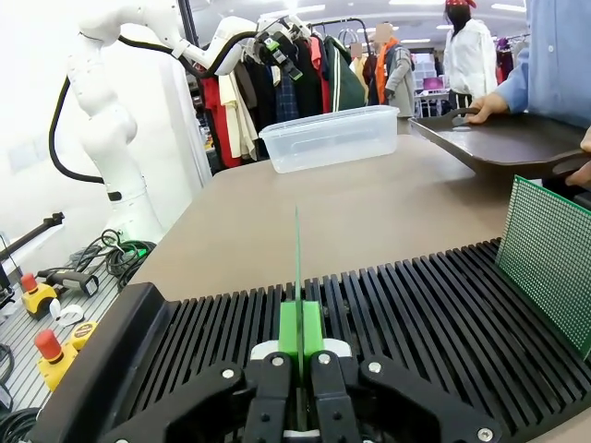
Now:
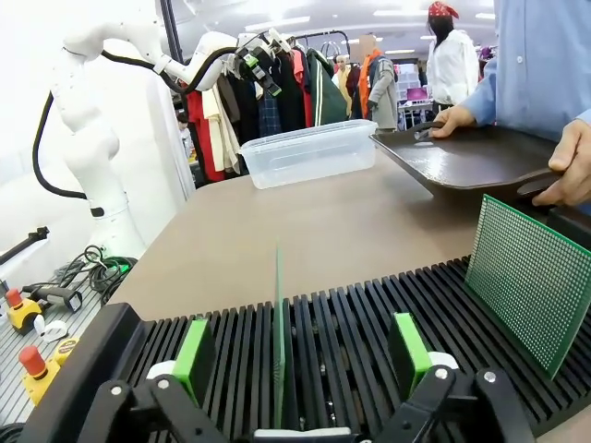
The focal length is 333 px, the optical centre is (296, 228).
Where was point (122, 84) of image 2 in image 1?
[138, 71]
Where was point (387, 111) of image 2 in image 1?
[404, 99]
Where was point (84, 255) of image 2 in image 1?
[101, 239]
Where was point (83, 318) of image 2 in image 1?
[99, 303]
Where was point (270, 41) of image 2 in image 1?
[290, 26]
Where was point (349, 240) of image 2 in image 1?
[375, 222]
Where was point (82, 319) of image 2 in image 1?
[99, 303]
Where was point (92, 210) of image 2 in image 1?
[110, 195]
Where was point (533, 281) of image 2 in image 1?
[566, 260]
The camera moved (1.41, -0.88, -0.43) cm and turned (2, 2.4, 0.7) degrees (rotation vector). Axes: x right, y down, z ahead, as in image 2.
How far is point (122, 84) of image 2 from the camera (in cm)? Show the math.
In image 1: (138, 71)
Lens distortion: too large to triangulate
Estimated depth ≈ 165.6 cm
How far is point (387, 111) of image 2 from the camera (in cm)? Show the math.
In image 1: (404, 99)
Lens distortion: too large to triangulate
Estimated depth ≈ 310.7 cm
